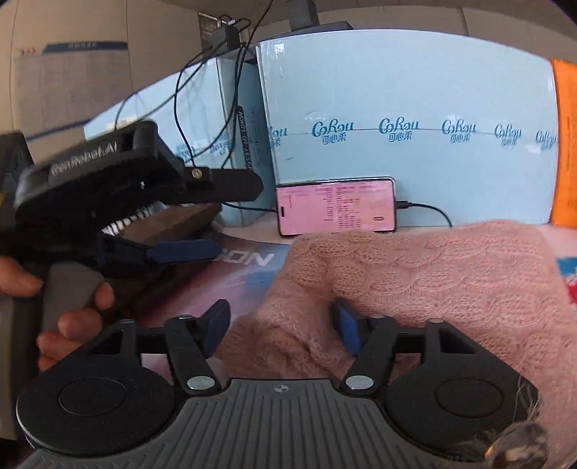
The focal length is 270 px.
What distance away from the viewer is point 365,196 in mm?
324

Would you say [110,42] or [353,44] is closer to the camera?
[353,44]

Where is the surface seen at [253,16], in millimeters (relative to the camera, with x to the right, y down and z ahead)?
(-372, -3123, 2789)

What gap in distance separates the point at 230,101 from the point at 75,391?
37.5cm

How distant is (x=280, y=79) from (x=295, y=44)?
2.05 inches

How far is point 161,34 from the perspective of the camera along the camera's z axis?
1.945 m

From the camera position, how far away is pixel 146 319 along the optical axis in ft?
0.726

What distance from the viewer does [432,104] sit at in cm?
26.1

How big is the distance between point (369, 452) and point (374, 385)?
0.021 metres

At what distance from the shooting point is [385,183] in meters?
0.314

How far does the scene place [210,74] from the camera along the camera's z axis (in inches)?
12.65

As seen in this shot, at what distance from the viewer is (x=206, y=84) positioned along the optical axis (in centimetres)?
33.0

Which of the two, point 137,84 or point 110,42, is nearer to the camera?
point 110,42

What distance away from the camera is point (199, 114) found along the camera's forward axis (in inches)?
14.09

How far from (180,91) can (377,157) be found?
0.305 meters

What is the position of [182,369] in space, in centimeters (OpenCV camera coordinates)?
(-2.6, 3.4, 6.1)

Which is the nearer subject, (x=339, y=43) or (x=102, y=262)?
(x=102, y=262)
